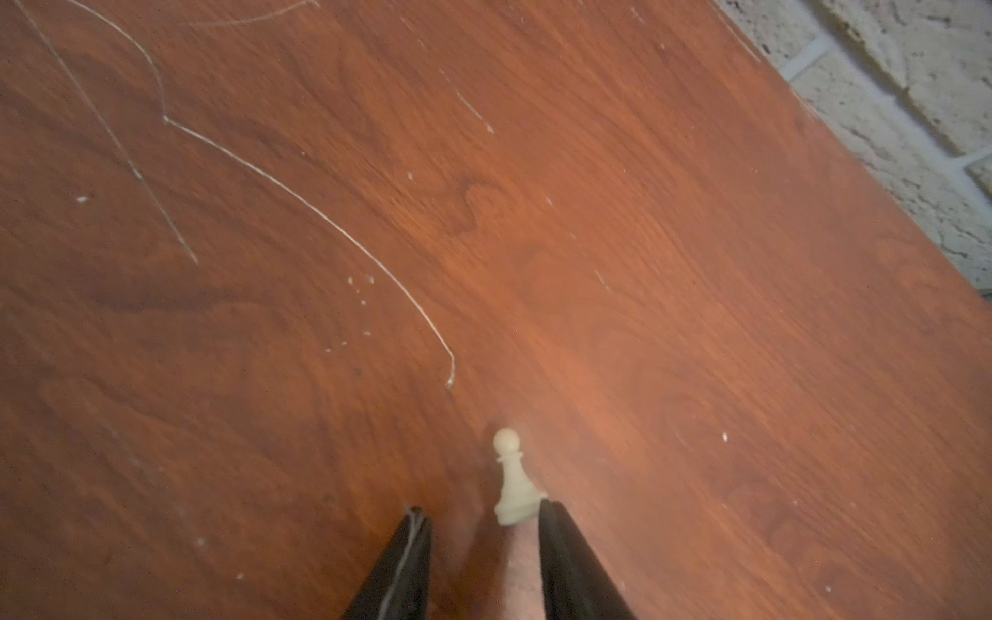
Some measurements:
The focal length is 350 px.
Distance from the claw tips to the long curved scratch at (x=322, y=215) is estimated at 3.8in.
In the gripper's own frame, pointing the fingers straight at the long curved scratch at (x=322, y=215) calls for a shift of 2.1in left and 2.6in up.
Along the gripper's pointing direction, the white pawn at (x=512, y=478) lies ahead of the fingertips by 0.4in.
